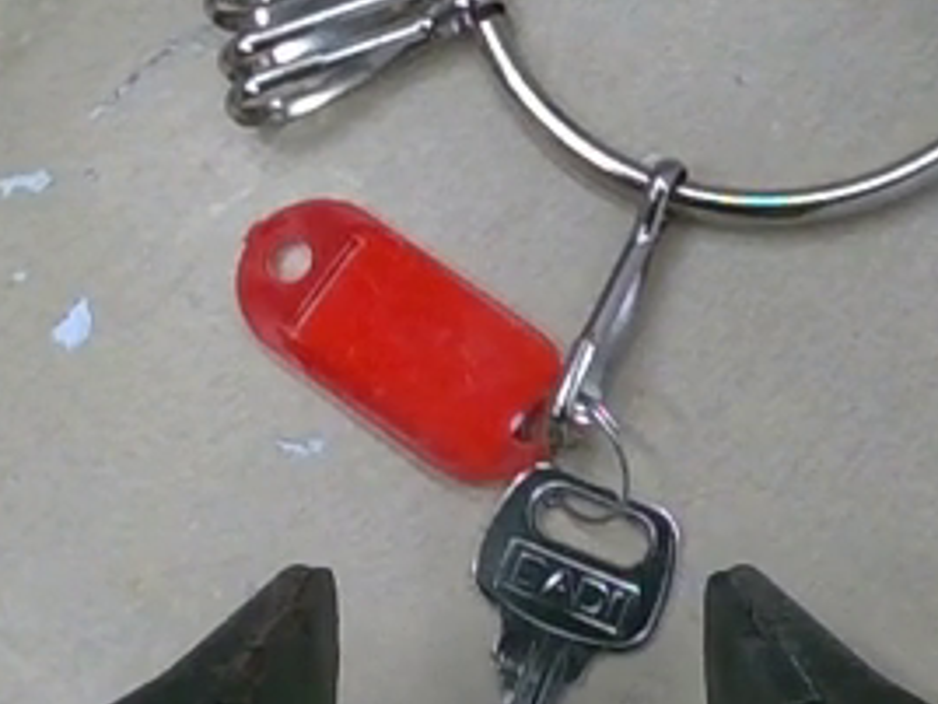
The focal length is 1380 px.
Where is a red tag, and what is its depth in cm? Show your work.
Pixel: (362, 309)
Endpoints: (251, 237), (522, 423)
Size in pixels = √((522 - 251)² + (423 - 237)²) = 329 px
Physical size ≈ 4.5 cm
Depth = focal length × physical size / size in pixels = 1380 × 4.5 / 329 = 18.9 cm
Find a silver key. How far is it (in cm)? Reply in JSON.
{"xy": [565, 604], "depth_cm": 17.6}
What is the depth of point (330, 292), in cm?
18.1
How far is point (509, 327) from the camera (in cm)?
17.8
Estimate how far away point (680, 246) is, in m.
0.179
